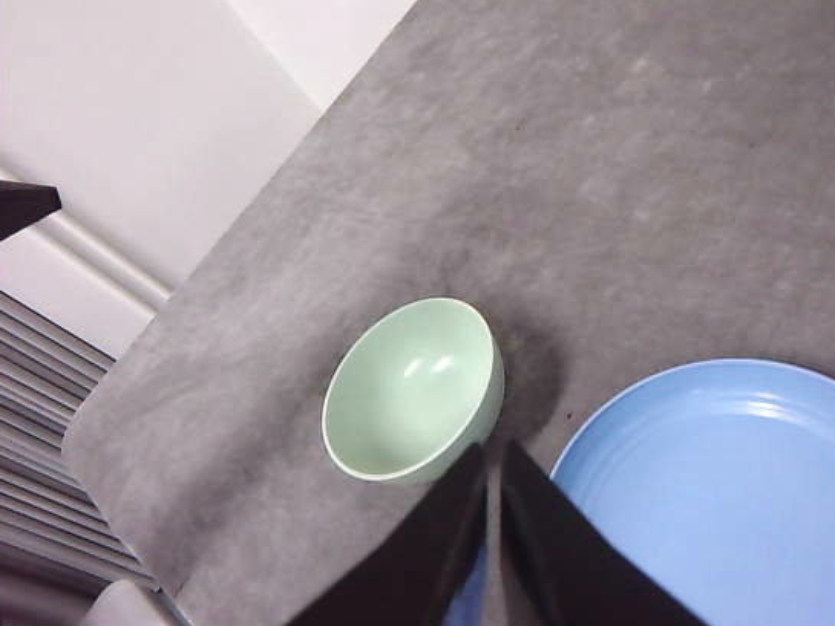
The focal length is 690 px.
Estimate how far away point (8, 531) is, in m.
1.063
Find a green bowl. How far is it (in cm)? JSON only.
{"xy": [412, 387], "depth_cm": 52.4}
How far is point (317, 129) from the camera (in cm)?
87.3
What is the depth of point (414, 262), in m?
0.620
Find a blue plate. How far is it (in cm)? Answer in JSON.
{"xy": [762, 508], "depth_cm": 35.5}
